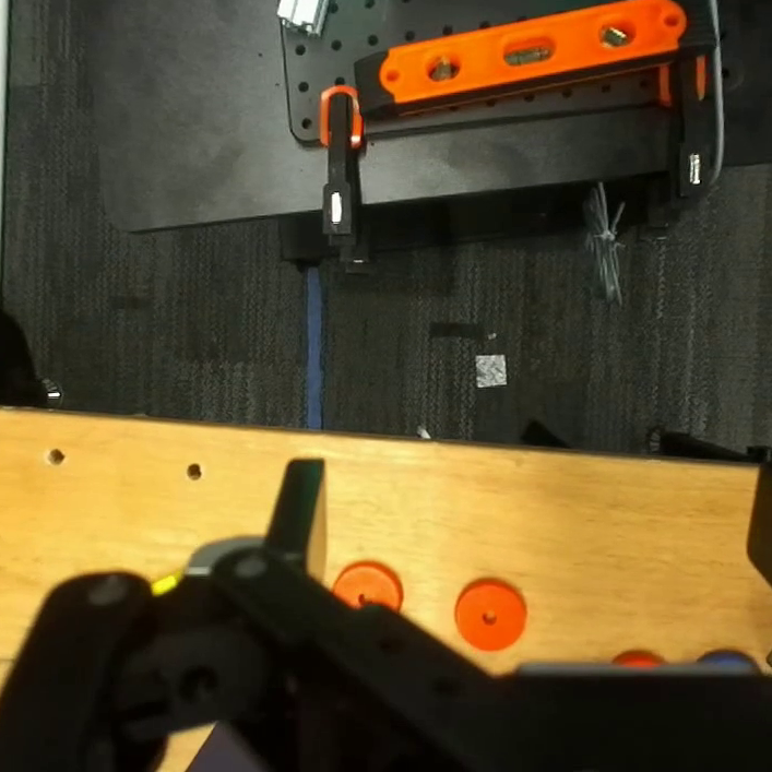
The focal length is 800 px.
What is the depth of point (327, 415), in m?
1.308
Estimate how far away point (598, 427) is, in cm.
127.7
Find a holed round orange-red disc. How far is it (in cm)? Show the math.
Position in the image: (489, 612)
Edges: (455, 614), (526, 614)
Apparent span = 526 - 455 = 71 px
Physical span ≈ 3.7 cm
Distance from the camera = focal length × physical span / apparent span = 800 × 3.7 / 71 = 41.7 cm
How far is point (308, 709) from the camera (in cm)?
9.6
